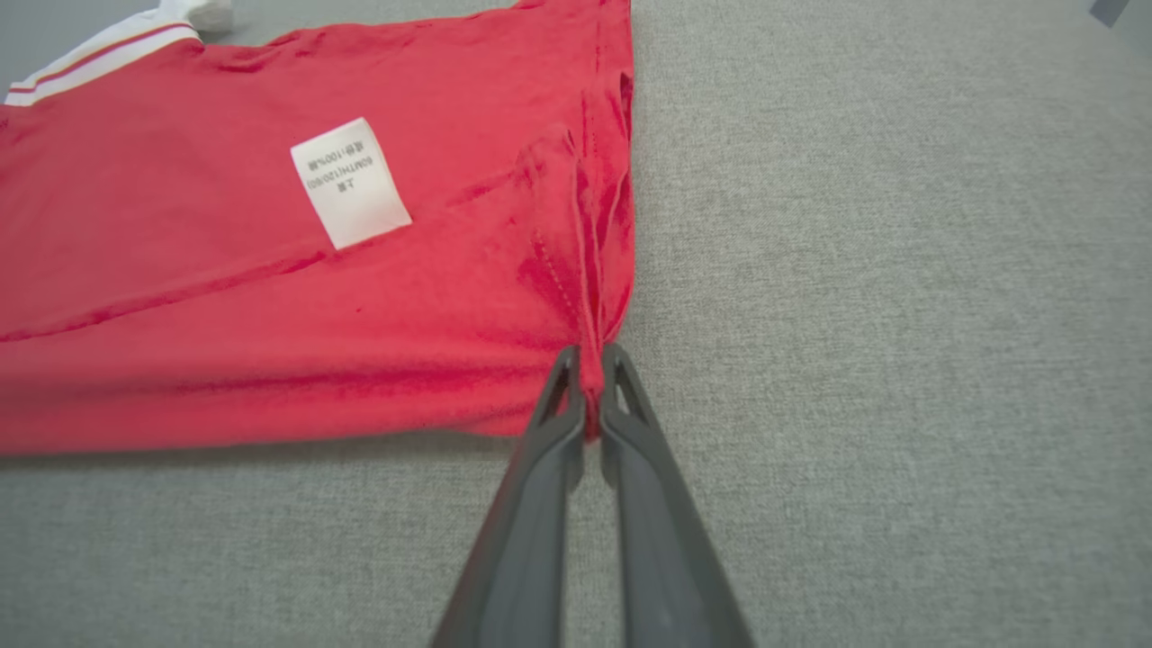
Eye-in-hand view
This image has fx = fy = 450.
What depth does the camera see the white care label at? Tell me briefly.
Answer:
It's roughly 0.138 metres from the lens.
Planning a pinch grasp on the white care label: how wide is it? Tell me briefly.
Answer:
Somewhere near 0.027 metres.
